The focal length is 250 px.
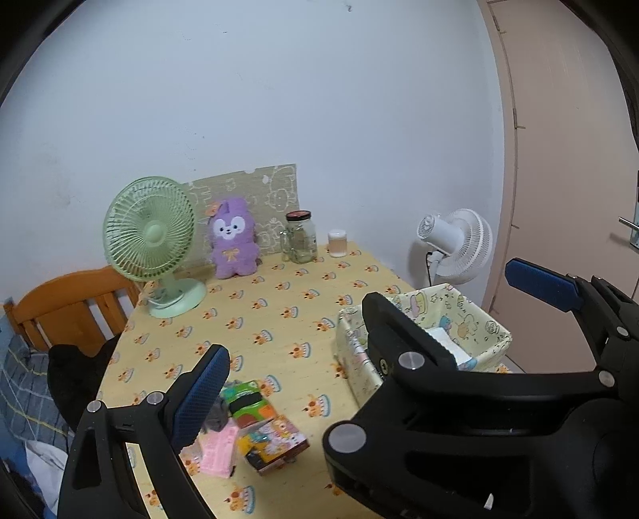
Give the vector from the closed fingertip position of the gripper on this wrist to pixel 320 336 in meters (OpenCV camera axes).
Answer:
(-0.002, 0.066, 0.299)

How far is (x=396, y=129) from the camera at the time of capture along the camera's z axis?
71.6 cm

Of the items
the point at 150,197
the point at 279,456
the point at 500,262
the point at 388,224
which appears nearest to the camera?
the point at 279,456

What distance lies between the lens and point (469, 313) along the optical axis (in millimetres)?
314

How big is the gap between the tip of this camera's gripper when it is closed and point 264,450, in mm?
194

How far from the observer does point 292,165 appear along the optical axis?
68.3 cm

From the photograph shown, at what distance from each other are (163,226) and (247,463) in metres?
0.431

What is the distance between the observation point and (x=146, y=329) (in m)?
0.458

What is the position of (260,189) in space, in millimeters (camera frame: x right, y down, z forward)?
(-183, -268, 687)

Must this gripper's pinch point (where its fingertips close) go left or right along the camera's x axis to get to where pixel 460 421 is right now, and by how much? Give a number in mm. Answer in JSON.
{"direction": "right", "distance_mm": 35}

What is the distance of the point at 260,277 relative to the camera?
650mm

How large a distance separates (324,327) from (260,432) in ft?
0.787

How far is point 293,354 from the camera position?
0.394 metres

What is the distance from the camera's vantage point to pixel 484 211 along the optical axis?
1.006m

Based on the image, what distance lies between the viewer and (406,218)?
89.0 centimetres

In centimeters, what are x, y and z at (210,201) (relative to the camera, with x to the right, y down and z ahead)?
(-33.0, -23.0, 64.9)

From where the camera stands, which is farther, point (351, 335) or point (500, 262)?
point (500, 262)

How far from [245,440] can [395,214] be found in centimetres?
84.8

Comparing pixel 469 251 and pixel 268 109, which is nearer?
pixel 268 109

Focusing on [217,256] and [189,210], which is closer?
[189,210]

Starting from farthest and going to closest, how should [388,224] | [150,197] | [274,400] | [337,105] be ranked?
[388,224] > [337,105] > [150,197] > [274,400]

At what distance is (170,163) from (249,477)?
750mm

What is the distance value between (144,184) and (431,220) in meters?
0.807

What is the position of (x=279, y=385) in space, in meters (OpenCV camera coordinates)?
(-0.063, 0.157, 0.339)

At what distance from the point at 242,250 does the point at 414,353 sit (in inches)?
24.85

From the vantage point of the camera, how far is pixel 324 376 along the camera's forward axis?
350 mm

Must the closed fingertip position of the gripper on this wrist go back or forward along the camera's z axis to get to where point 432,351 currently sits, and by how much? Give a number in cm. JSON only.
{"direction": "back", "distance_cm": 6.7}
